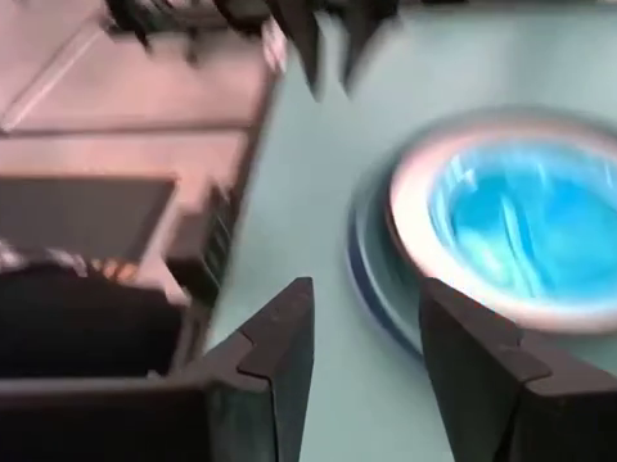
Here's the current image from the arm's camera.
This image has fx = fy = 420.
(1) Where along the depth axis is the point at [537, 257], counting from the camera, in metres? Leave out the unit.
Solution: 0.26
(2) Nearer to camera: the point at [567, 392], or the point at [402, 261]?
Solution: point at [567, 392]
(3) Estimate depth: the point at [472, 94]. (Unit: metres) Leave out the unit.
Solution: 0.42
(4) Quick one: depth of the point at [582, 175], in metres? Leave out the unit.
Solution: 0.30
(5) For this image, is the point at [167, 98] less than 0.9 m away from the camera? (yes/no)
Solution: no
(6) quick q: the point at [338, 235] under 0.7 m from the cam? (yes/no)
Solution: yes
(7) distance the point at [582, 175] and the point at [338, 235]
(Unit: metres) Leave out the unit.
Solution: 0.18
